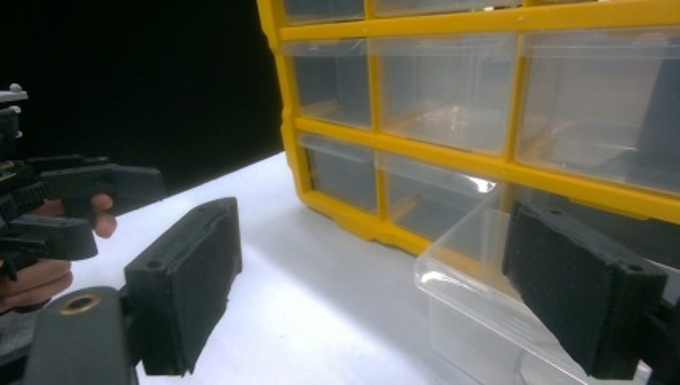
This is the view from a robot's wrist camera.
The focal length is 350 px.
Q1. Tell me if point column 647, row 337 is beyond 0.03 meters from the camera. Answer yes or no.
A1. Yes.

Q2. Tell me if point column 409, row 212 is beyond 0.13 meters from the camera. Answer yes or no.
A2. Yes.

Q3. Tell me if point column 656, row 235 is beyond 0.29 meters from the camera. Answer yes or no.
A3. No.

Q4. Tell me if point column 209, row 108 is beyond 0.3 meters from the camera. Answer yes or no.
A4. Yes.

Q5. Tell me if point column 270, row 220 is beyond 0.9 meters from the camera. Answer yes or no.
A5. No.

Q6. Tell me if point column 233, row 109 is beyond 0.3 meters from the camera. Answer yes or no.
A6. Yes.

